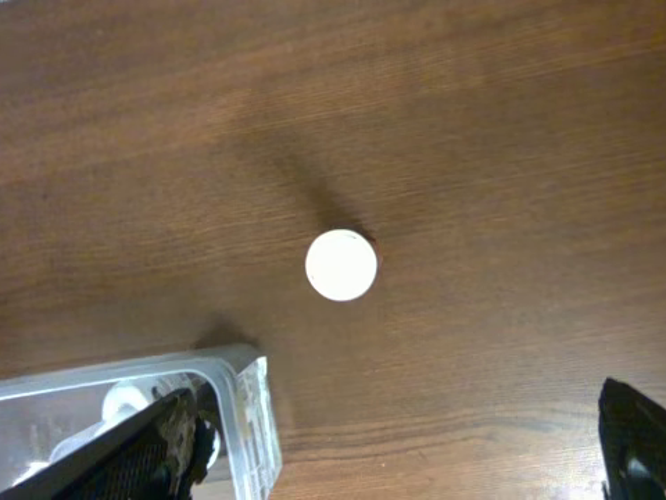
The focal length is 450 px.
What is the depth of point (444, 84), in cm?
35.2
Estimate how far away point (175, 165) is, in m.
0.364
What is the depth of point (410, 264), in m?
0.355
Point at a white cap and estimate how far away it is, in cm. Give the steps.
Pixel: (343, 261)
Opposite edges: (316, 239), (366, 289)
Span in pixels = √((366 − 316)² + (289 − 239)²) = 71 px
True span ≈ 3.5 cm
Depth = focal length × true span ÷ span in pixels = 450 × 3.5 ÷ 71 = 22.2 cm
